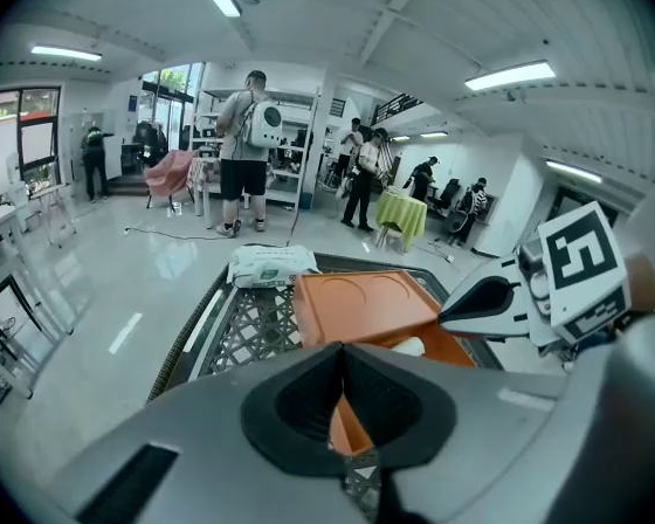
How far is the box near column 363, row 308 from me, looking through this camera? 0.9 ft.
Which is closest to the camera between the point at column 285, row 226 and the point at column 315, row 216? The point at column 285, row 226.
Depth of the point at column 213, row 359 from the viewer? 0.7 ft.
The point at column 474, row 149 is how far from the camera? 9.7 ft.
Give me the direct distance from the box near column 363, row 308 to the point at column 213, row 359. 0.8 ft.
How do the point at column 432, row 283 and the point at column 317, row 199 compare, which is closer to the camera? The point at column 432, row 283.
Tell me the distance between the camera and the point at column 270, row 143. 4.3 ft.
